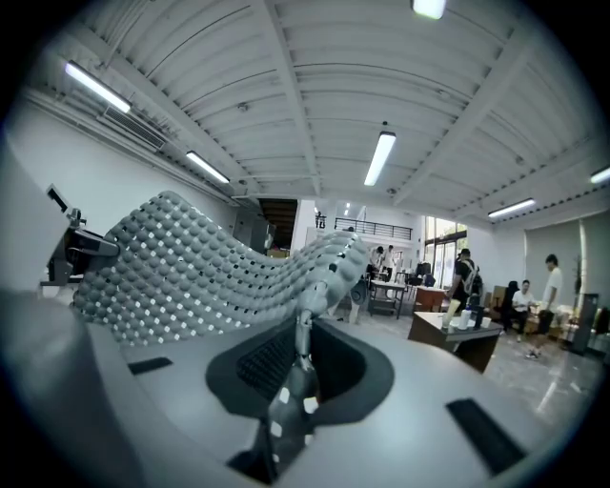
By what amount is point x=284, y=150 deeper than point x=394, y=137? A rough figure will do. Reply in plain English.
I'd say 3 feet.
Point x=299, y=213 closer than 10 feet to the lens? (Y/N)
N
Checking: how far is point x=362, y=310 from my camera right now? A rough figure will do. Reply in plain English.
11 feet, roughly.
Looking at this photo, what's the depth of point x=350, y=141? A rough figure will do. Reply in plain English.
It's 6 feet away.
